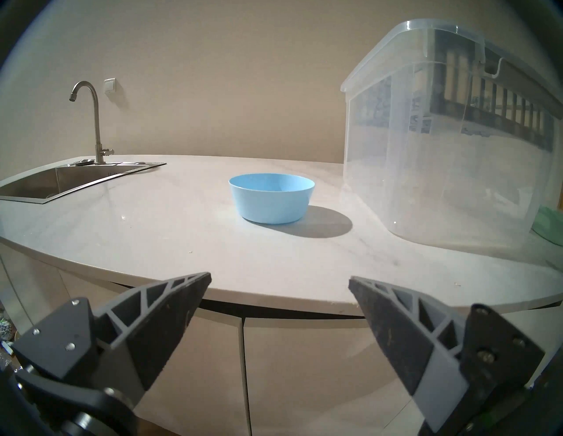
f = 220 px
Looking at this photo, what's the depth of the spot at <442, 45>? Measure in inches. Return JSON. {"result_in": 6.0}
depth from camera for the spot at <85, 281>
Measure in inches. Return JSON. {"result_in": 6.6}
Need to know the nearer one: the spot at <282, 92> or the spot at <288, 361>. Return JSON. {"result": "spot at <288, 361>"}
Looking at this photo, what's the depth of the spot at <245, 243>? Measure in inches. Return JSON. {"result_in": 8.9}
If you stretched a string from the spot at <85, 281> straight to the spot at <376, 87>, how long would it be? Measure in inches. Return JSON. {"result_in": 16.4}
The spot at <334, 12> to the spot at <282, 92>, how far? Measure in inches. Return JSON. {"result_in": 18.9}
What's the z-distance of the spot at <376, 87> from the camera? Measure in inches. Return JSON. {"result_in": 11.1}
